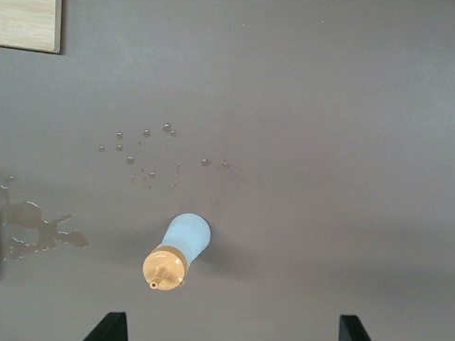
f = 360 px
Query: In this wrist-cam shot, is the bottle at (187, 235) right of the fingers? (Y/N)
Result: N
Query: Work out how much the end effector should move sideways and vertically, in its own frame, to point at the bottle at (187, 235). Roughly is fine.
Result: left: 0.09 m, down: 0.05 m
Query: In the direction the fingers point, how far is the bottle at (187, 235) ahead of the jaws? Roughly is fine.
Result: 0.36 m
